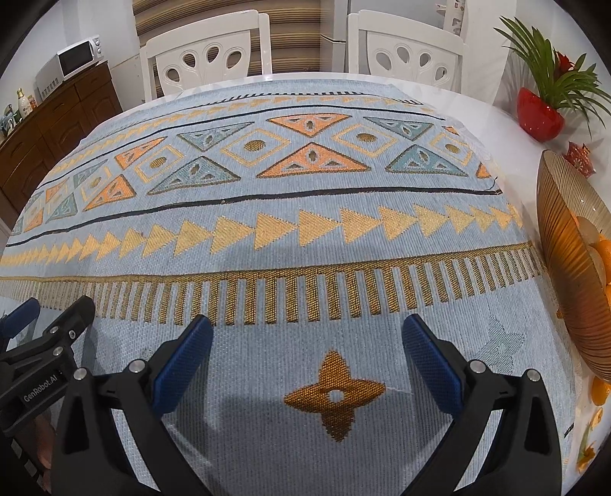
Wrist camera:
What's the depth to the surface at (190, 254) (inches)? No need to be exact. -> 5 inches from the camera.
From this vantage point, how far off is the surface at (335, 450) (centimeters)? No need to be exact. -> That's 8 centimeters.
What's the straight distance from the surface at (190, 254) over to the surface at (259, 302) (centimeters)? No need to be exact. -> Approximately 6 centimeters.
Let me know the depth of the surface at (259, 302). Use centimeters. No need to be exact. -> I'd say 12 centimeters.
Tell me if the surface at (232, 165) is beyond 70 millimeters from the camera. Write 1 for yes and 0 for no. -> 1
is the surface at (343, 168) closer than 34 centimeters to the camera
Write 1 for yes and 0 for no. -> 1
